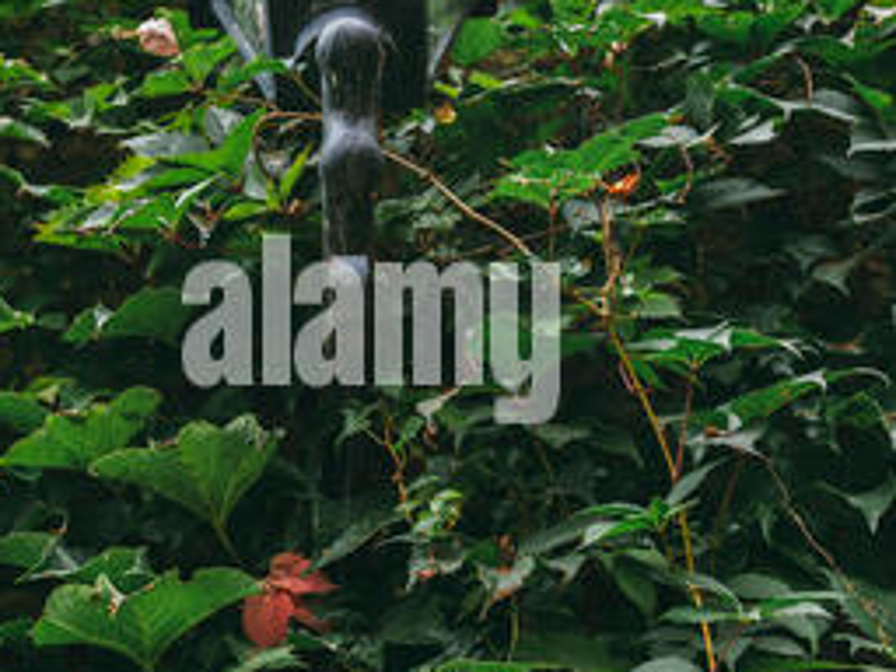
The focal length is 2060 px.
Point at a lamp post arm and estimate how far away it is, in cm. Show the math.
Pixel: (348, 127)
Edges: (348, 8), (362, 274)
Apparent span = √((362 - 348)² + (274 - 8)²) = 266 px
Actual span ≈ 18.1 cm
Distance from the camera = focal length · actual span / apparent span = 2060 · 18.1 / 266 = 140.2 cm
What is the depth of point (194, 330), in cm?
164.3
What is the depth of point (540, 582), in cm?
149.8
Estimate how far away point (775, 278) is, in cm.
171.1
